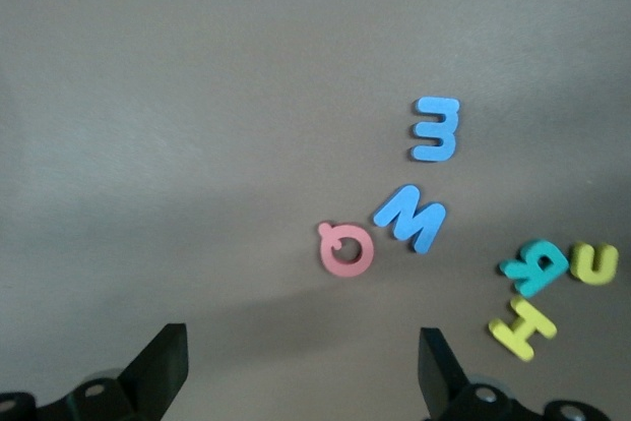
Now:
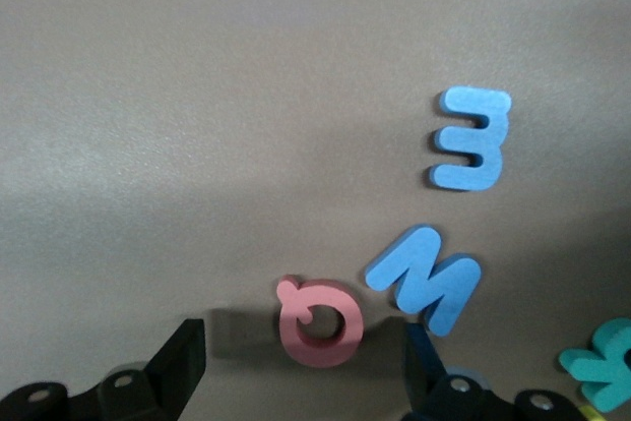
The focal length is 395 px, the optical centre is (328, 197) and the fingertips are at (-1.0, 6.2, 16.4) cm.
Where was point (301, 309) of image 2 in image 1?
[334, 240]
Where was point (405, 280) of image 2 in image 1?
[398, 219]
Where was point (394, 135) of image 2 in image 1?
[387, 128]
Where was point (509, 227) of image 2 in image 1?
[463, 183]
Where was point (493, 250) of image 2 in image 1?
[453, 198]
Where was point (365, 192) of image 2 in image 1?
[371, 165]
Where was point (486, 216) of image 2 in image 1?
[448, 176]
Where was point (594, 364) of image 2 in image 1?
[520, 267]
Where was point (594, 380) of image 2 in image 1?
[520, 278]
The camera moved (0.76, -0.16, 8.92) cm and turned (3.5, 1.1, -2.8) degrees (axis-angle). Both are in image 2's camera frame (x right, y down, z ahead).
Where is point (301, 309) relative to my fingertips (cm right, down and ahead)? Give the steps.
In image 1: (334, 240)
Lens distortion: small
Corrected for the turn = (334, 240) rotated by (-3.5, -1.1, 2.8) degrees = (324, 265)
Shift in y = 265 − 309 = -44 px
Pixels from centre = 265 − 197 = 68 px
Depth = (focal length × move down − pixels from centre × move ahead) ÷ shift = (395 × (-0.16) − 68 × 8.92) ÷ (-44) = (-63.2 − 606.56) ÷ (-44) = -669.76 ÷ (-44) = 15.2 cm
Right of the camera = (x − centre x) × depth ÷ focal length = (301 − 328) × 15.2 ÷ 395 = -1.0 cm
Down from the camera = (y − centre y) × depth ÷ focal length = (309 − 197) × 15.2 ÷ 395 = 4.3 cm
Offset = (right, down, depth) − fingertips = (-1.0, 4.3, 15.2) − (-1.0, 6.2, 16.4) = (0.0, -1.9, -1.2) cm
If I closed now, would that point be between the fingertips? no
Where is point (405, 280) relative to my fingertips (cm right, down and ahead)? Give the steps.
In image 1: (398, 219)
Lens distortion: small
Corrected for the turn = (398, 219) rotated by (-3.5, -1.1, 2.8) degrees = (389, 246)
Shift in y = 246 − 280 = -34 px
Pixels from centre = 246 − 197 = 49 px
Depth = (focal length × move down − pixels from centre × move ahead) ÷ shift = (395 × (-0.16) − 49 × 8.92) ÷ (-34) = (-63.2 − 437.08) ÷ (-34) = -500.28 ÷ (-34) = 14.7 cm
Right of the camera = (x − centre x) × depth ÷ focal length = (405 − 328) × 14.7 ÷ 395 = 2.9 cm
Down from the camera = (y − centre y) × depth ÷ focal length = (280 − 197) × 14.7 ÷ 395 = 3.1 cm
Offset = (right, down, depth) − fingertips = (2.9, 3.1, 14.7) − (-1.0, 6.2, 16.4) = (3.9, -3.1, -1.7) cm
If I closed now, would that point be between the fingertips? no
